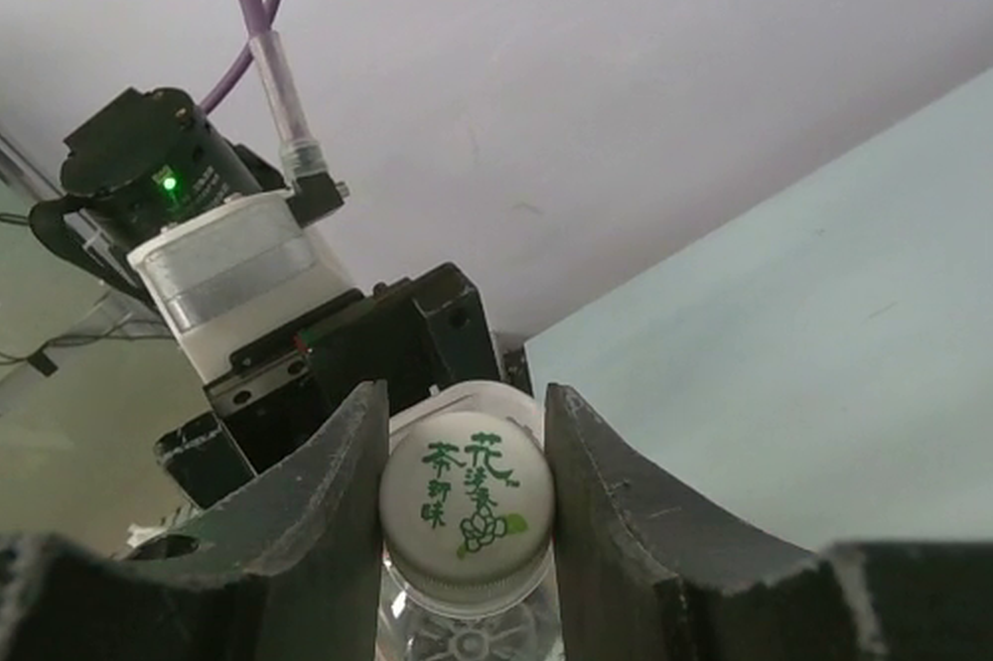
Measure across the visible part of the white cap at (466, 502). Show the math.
Real span ≈ 3.4 cm
Opposite edges: (466, 411), (466, 614)
Apparent span = 614 − 411 = 203 px
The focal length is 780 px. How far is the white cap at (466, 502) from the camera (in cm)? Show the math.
Depth = focal length × real span ÷ apparent span = 780 × 3.4 ÷ 203 = 13.1 cm
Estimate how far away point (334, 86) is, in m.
0.815
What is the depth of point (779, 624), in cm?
4.3
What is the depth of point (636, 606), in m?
0.066
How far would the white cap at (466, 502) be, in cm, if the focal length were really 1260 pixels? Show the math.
Depth = focal length × real span ÷ apparent span = 1260 × 3.4 ÷ 203 = 21.1 cm
